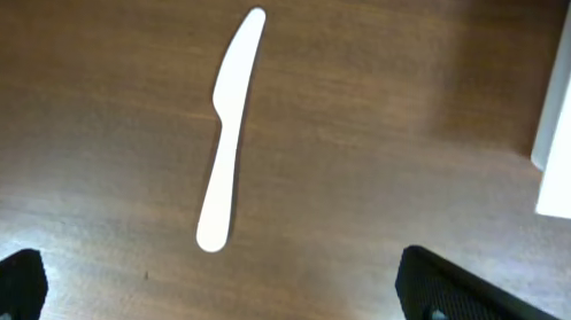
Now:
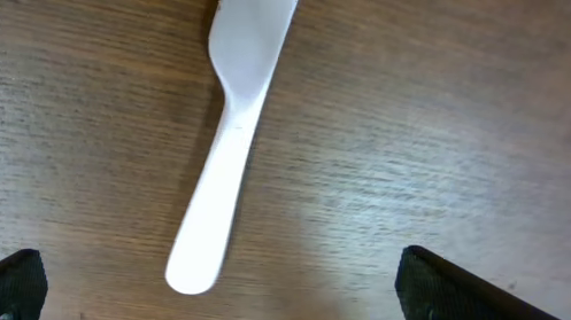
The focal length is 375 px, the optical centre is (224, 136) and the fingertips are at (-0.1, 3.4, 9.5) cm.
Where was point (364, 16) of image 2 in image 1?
[285, 83]
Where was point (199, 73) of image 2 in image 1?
[209, 114]
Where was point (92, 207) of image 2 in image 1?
[154, 192]
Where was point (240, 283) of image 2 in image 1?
[248, 251]
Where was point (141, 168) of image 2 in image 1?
[183, 167]
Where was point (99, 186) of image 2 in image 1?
[157, 179]
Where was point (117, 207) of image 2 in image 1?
[170, 192]
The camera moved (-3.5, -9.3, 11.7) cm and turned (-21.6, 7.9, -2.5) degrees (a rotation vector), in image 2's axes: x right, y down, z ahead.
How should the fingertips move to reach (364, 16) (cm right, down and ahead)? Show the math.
In image 1: (285, 83)
Lens distortion: small
With the camera's turn undone = (285, 83) rotated by (21.6, -7.9, 2.5) degrees = (243, -73)
Shift in x = 243 − 364 = -121 px
Pixels from centre = 243 − 224 = 19 px
Depth = (focal length × move right − pixels from centre × move ahead) ÷ shift = (375 × (-3.5) − 19 × 11.7) ÷ (-121) = (-1312.5 − 222.3) ÷ (-121) = -1534.8 ÷ (-121) = 12.7 cm
Right of the camera = (x − centre x) × depth ÷ focal length = (364 − 224) × 12.7 ÷ 375 = 4.7 cm
Down from the camera = (y − centre y) × depth ÷ focal length = (16 − 136) × 12.7 ÷ 375 = -4.1 cm
From the fingertips = (right, down, depth) − fingertips = (4.7, -4.1, 12.7) − (-0.1, 3.4, 9.5) = (4.8, -7.5, 3.2) cm
Would closing now pinch that exact spot? no
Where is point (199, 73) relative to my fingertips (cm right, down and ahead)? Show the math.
In image 1: (209, 114)
Lens distortion: small
With the camera's turn undone = (209, 114) rotated by (21.6, -7.9, 2.5) degrees = (156, -42)
Shift in y = -42 − 73 = -115 px
Pixels from centre = -42 − 136 = -178 px
Depth = (focal length × move down − pixels from centre × move ahead) ÷ shift = (375 × (-9.3) − (-178) × 11.7) ÷ (-115) = (-3487.5 − (-2082.6)) ÷ (-115) = -1404.9 ÷ (-115) = 12.2 cm
Right of the camera = (x − centre x) × depth ÷ focal length = (199 − 224) × 12.2 ÷ 375 = -0.8 cm
Down from the camera = (y − centre y) × depth ÷ focal length = (73 − 136) × 12.2 ÷ 375 = -2.0 cm
From the fingertips = (right, down, depth) − fingertips = (-0.8, -2.0, 12.2) − (-0.1, 3.4, 9.5) = (-0.7, -5.4, 2.7) cm
Would closing now pinch that exact spot? no
